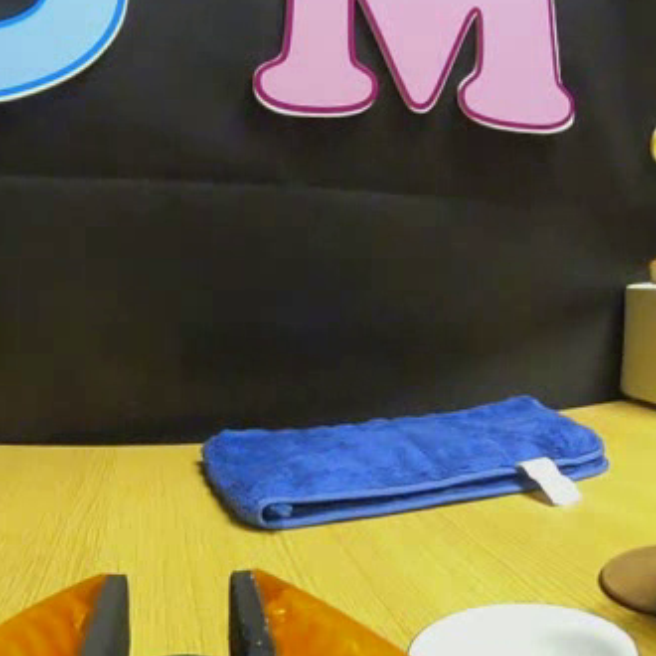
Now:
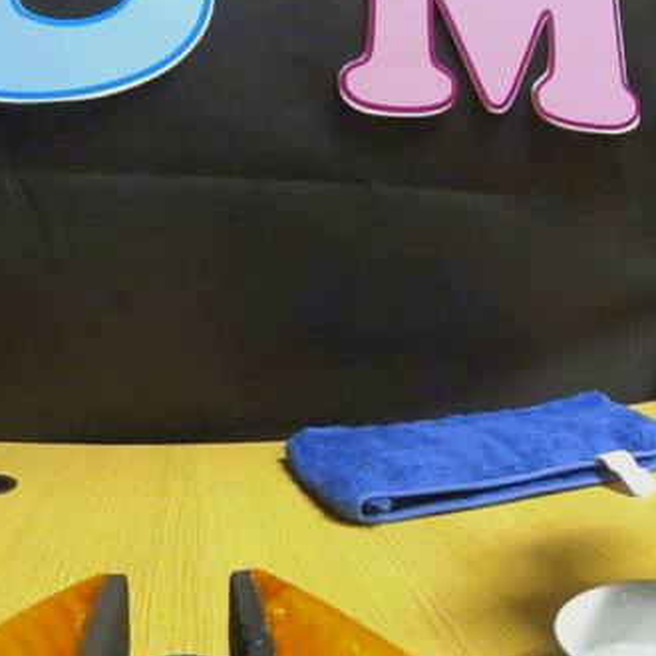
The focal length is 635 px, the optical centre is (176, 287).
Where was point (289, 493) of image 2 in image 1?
[198, 497]
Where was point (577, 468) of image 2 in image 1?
[495, 475]
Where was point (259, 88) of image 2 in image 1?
[174, 89]
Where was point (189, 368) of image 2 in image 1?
[105, 370]
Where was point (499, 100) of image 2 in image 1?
[423, 99]
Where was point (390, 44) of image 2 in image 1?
[308, 43]
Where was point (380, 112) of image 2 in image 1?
[295, 112]
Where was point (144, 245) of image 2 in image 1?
[56, 247]
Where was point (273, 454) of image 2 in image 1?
[189, 456]
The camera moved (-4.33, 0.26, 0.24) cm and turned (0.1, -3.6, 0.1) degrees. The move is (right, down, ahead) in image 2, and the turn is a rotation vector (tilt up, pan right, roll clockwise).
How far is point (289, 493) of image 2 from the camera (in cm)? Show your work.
Same point in image 1: (198, 497)
Lens distortion: too large to triangulate
Depth ≈ 48.8 cm
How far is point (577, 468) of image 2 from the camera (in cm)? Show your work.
Same point in image 1: (495, 475)
Lens distortion: too large to triangulate
Depth ≈ 41.9 cm
